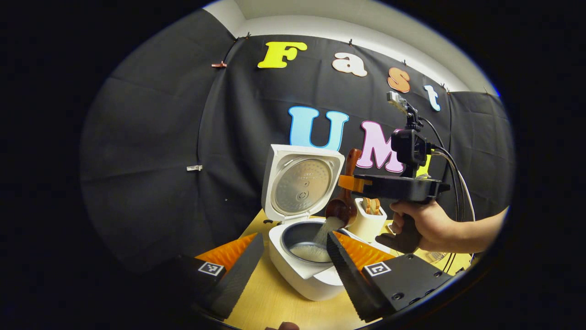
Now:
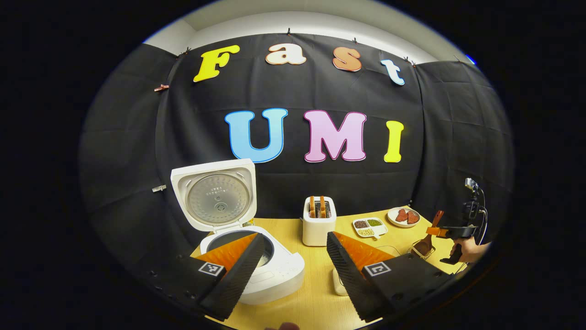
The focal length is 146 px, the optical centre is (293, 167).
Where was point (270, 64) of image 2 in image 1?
[336, 70]
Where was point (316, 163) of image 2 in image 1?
[363, 169]
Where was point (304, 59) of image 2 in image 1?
[365, 73]
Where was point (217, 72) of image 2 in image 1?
[284, 64]
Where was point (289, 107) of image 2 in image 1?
[350, 114]
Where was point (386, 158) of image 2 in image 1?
[417, 174]
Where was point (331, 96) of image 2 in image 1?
[384, 111]
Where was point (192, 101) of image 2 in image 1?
[254, 85]
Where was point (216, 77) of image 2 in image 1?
[283, 68]
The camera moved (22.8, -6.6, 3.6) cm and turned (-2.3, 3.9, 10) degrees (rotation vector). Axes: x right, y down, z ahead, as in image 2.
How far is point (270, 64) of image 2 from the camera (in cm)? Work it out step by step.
In image 1: (336, 70)
Lens distortion: too large to triangulate
Depth by eye ≈ 63.9 cm
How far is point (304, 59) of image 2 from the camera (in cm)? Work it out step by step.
In image 1: (365, 73)
Lens distortion: too large to triangulate
Depth by eye ≈ 64.0 cm
